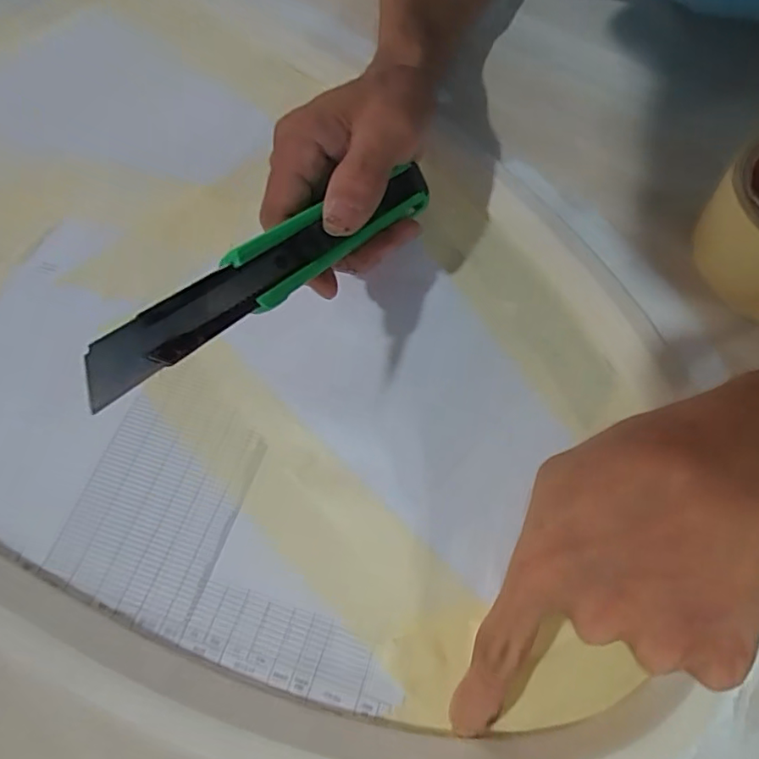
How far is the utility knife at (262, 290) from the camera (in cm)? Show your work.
Opposite edges: (85, 381), (424, 177)
Actual size across the view ≈ 16.5 cm
Apparent size = √((424 - 85)² + (381 - 177)²) = 396 px
Focal length ≈ 550 px
Depth = focal length · actual size / apparent size = 550 · 16.5 / 396 = 22.9 cm
